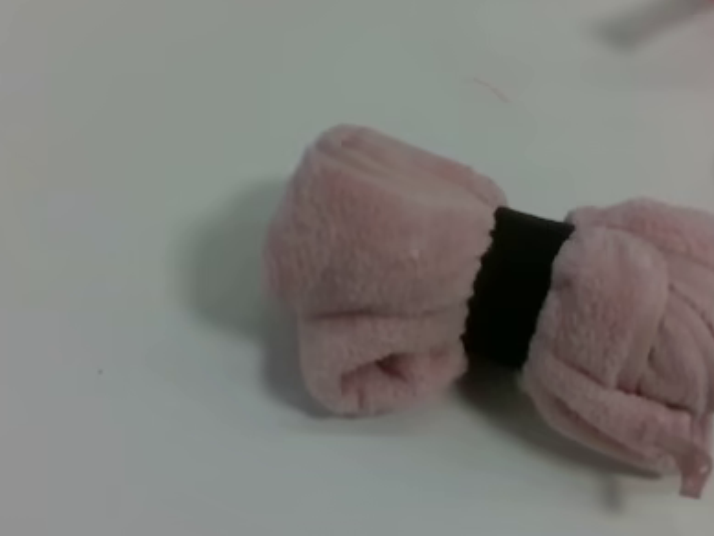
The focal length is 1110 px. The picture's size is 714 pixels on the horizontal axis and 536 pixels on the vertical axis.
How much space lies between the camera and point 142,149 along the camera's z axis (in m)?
0.546

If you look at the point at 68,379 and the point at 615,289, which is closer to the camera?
the point at 615,289

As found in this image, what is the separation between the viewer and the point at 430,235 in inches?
16.04

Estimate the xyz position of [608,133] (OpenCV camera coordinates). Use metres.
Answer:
(0.127, -0.068, 0.560)

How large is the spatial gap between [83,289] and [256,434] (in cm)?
10.7

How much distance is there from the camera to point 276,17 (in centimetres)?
61.9

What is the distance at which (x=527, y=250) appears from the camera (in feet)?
1.361

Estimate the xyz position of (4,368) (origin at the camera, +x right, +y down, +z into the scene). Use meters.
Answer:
(-0.142, 0.041, 0.459)

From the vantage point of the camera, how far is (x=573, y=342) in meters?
0.394

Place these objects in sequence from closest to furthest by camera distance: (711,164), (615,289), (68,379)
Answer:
(615,289) → (68,379) → (711,164)

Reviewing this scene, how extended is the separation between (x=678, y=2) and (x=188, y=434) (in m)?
0.384

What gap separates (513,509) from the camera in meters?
0.419

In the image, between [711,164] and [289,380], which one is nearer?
[289,380]

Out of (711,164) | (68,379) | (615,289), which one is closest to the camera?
(615,289)

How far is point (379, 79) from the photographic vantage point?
584 millimetres

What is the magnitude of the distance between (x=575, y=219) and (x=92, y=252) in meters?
0.215

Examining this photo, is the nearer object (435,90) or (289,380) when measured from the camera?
(289,380)

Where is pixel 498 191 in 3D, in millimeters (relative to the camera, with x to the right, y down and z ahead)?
(56, -30, 443)

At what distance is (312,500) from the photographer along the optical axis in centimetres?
42.0

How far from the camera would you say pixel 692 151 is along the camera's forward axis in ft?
1.808

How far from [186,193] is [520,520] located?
8.72 inches

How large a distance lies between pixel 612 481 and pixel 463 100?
0.754ft
